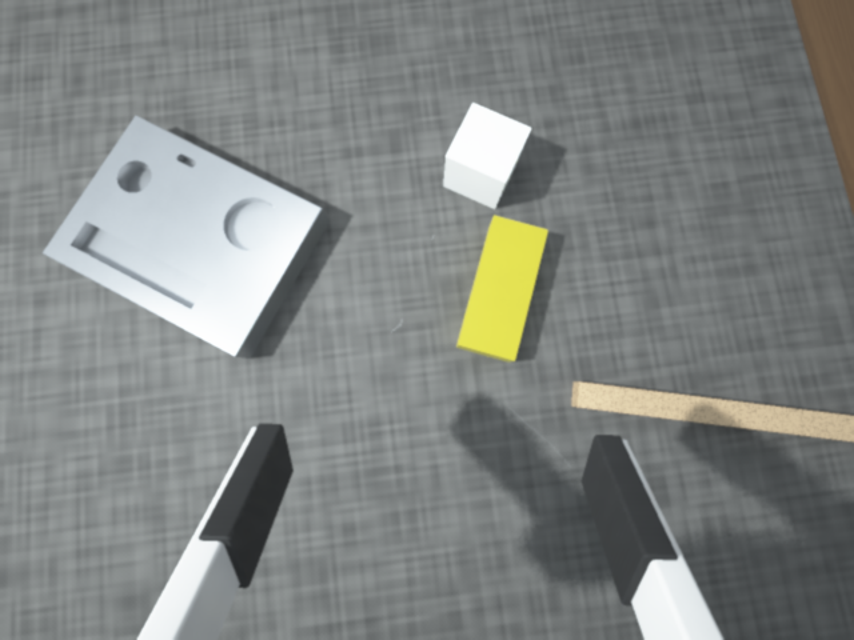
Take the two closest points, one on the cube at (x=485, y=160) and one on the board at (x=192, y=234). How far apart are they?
7.0 cm
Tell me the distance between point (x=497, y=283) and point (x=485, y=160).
6.3 cm
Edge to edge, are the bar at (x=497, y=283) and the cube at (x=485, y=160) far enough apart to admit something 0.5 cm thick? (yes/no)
Yes
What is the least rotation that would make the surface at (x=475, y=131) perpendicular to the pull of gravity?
0°
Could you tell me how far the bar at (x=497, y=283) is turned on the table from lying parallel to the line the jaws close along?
76°
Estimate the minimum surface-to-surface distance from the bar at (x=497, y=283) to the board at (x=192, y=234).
9.0 cm
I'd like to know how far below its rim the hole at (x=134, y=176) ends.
0.9 cm
